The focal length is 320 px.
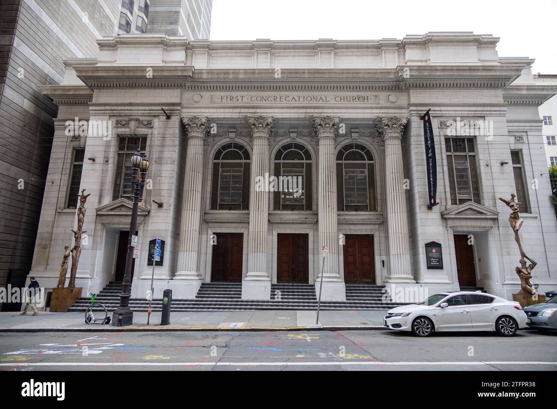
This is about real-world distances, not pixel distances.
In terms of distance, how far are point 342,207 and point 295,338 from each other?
12984 millimetres

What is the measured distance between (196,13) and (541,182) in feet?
193

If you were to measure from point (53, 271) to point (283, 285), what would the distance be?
14349 mm

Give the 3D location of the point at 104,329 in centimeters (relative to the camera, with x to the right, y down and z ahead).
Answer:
(-681, 491, 1273)

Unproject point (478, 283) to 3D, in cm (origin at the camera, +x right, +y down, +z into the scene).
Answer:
(1242, 493, 2014)

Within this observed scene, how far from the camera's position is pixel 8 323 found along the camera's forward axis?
14.2 m

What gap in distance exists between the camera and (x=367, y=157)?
76.3 ft

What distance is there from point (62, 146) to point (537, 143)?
33.0m

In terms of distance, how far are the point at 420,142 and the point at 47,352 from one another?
2055 centimetres

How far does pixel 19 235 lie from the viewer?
72.3ft

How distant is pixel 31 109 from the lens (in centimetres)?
2289

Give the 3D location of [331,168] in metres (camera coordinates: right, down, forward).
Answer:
(3.43, -2.33, 20.88)

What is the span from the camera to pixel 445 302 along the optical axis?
446 inches

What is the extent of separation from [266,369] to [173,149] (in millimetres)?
16935

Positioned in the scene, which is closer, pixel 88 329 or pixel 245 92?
pixel 88 329

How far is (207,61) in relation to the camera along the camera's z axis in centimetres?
2222

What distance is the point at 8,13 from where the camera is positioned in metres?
21.3

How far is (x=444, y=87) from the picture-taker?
822 inches

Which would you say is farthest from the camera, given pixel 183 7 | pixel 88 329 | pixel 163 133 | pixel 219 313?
pixel 183 7

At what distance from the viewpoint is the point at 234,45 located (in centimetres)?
2233
